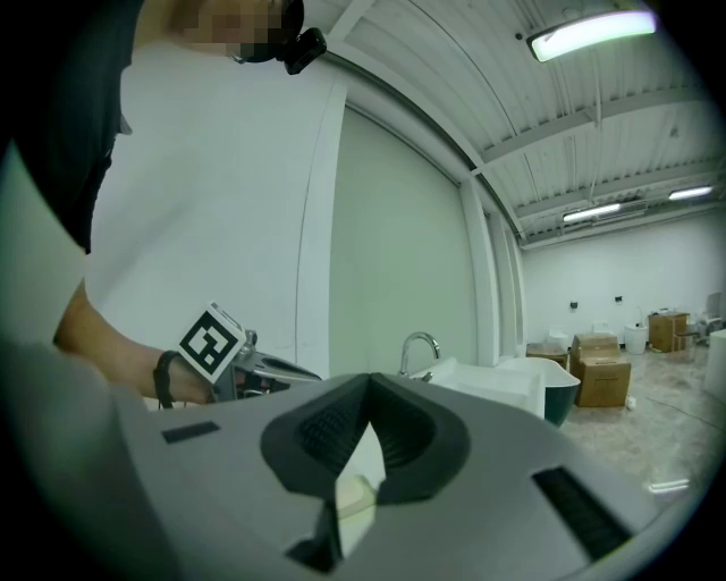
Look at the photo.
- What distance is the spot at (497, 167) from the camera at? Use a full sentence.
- The range from the camera to the spot at (497, 167) is 70.2 inches.
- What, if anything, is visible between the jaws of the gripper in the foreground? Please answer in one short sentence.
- A pale, whitish object is visible between the jaws, though it is unclear whether they are gripping it.
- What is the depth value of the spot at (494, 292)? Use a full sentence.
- The spot at (494, 292) has a depth from the camera of 62.1 inches.
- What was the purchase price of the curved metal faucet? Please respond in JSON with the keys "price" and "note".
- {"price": null, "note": "The purchase price of the faucet cannot be determined from the photo."}
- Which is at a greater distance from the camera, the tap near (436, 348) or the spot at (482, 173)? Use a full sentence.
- Between the tap near (436, 348) and the spot at (482, 173), the greater distance from the camera belongs to the spot at (482, 173).
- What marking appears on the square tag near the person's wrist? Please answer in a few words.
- A black-and-white fiducial marker pattern.
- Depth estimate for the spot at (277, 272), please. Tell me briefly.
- The spot at (277, 272) is at a depth of 17.1 inches.
